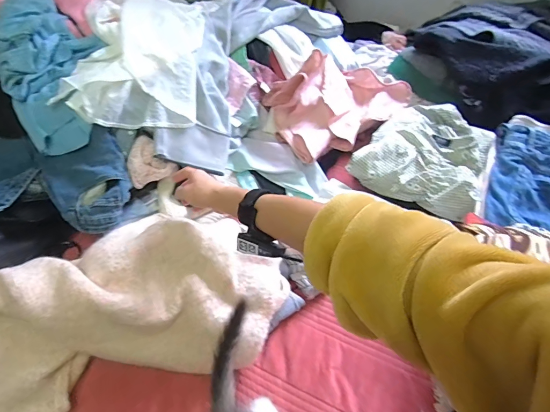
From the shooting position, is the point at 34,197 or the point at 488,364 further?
the point at 34,197

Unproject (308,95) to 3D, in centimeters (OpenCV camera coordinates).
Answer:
(8.2, -27.5, 85.0)

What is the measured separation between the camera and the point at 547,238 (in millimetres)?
589

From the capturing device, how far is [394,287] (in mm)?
291

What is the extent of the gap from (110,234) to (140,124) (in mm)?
218

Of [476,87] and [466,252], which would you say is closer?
[466,252]

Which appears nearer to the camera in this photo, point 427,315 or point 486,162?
point 427,315

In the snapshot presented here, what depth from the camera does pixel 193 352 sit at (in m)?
0.584

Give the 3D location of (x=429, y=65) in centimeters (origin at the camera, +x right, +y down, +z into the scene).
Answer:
(41.2, -37.8, 93.4)

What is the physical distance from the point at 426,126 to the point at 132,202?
690 mm

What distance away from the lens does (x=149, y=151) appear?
0.681m

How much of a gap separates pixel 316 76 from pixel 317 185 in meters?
0.274

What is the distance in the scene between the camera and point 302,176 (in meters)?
0.832

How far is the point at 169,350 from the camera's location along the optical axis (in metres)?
0.580

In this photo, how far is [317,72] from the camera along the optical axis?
85.0 centimetres

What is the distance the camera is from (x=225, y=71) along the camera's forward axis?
0.804m

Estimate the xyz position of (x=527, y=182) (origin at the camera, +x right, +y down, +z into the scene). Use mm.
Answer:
(522, -51, 742)

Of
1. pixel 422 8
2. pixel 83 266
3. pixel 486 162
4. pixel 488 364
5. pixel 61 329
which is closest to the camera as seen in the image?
pixel 488 364

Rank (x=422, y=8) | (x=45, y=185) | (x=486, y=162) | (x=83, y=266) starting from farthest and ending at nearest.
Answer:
(x=422, y=8)
(x=486, y=162)
(x=45, y=185)
(x=83, y=266)

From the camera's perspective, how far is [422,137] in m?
0.795

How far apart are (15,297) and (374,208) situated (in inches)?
22.23

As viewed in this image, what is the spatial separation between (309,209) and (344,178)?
444mm

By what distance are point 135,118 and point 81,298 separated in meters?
0.342
